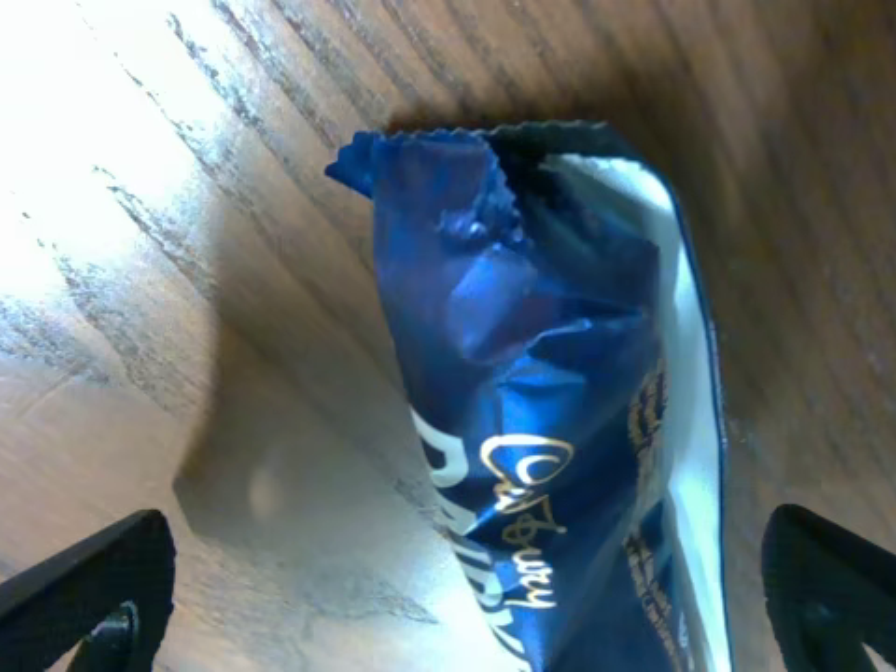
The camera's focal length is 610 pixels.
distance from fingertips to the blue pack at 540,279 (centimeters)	5.9
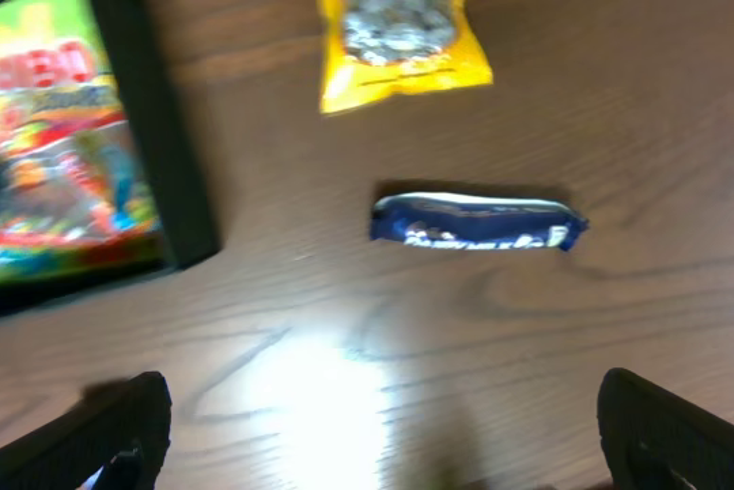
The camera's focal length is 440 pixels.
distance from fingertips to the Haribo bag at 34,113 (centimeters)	27.8
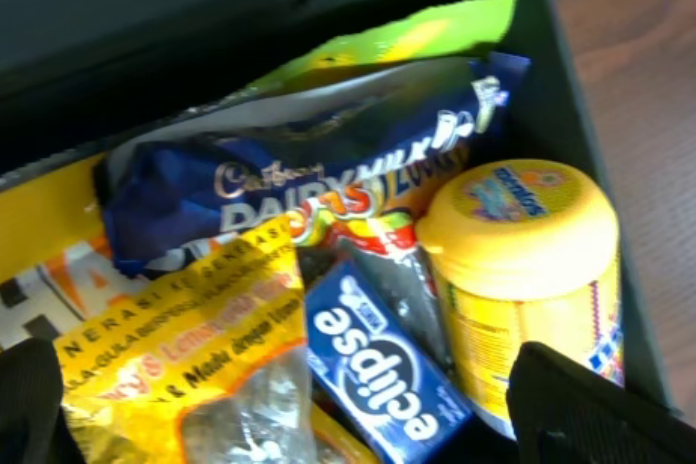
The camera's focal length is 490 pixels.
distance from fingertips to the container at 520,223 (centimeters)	8.8
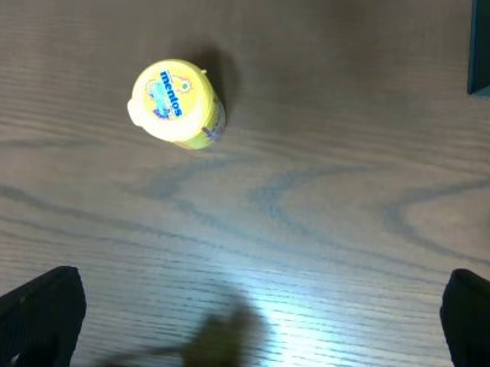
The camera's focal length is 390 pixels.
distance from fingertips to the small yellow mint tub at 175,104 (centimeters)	18.8
